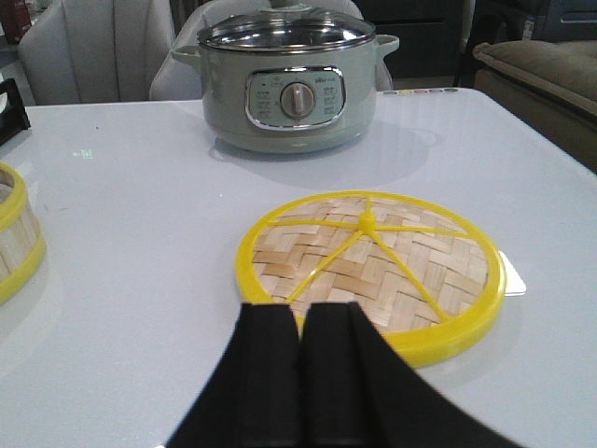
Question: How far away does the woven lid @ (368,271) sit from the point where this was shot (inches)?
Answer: 13.5 in

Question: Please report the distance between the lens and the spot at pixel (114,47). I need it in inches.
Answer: 56.8 in

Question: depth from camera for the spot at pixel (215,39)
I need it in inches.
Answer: 23.8 in

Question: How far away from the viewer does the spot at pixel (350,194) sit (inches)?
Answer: 18.6 in

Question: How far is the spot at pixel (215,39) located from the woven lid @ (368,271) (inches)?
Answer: 16.1 in

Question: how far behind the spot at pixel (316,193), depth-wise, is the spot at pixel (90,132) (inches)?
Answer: 7.6 in

